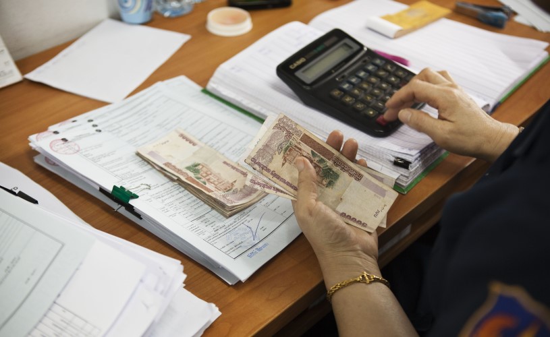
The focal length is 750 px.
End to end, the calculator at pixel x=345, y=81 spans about 16.5 cm.
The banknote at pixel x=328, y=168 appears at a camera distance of 78.3 cm.
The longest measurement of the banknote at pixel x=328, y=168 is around 15.3 cm.
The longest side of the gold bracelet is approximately 5.8 cm.
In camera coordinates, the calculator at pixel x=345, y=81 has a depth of 89.7 cm.
